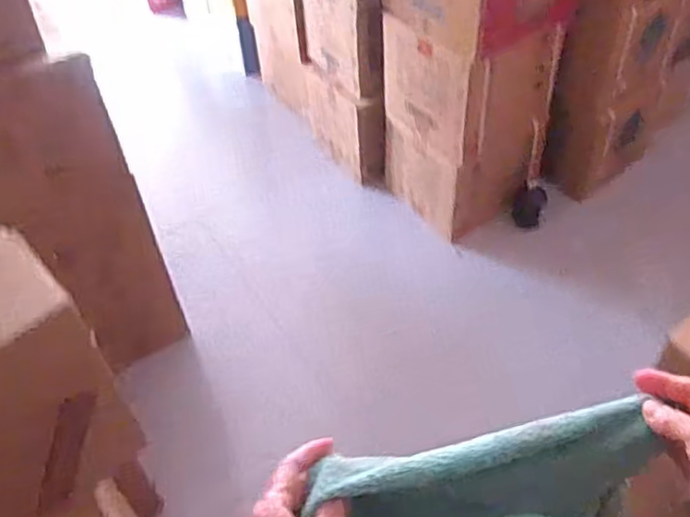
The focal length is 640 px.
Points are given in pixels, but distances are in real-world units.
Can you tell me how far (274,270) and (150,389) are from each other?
50.2cm

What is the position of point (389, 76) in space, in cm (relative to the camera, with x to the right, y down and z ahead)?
(12.8, -50.5, 173.0)

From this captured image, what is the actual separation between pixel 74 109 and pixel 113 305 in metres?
0.420

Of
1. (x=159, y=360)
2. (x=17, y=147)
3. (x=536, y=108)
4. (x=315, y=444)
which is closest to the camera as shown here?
(x=315, y=444)

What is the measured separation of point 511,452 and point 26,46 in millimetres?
1038

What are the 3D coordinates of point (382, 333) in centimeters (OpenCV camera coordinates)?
(12.5, 21.8, 196.7)

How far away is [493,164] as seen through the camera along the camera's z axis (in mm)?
1885

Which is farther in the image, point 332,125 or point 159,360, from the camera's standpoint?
point 332,125

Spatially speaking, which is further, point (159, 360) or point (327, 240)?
point (327, 240)

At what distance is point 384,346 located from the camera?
196.5 cm

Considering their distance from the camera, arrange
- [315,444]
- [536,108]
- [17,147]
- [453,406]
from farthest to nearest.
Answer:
[453,406]
[536,108]
[17,147]
[315,444]

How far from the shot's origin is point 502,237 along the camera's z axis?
1934 millimetres

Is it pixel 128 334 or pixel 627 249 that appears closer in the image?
pixel 128 334

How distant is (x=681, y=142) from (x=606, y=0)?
57.1 cm

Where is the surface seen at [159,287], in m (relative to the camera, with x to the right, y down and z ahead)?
(-0.399, 0.054, 1.532)

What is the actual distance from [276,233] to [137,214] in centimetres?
64.7

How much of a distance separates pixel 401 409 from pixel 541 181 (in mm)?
798

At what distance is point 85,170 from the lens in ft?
4.193

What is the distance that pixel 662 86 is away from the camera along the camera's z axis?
1.758 metres

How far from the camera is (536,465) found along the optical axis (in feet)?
1.768

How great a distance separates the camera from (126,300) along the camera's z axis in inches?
57.21

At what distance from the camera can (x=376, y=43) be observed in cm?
169.7

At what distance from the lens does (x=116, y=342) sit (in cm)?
145.6
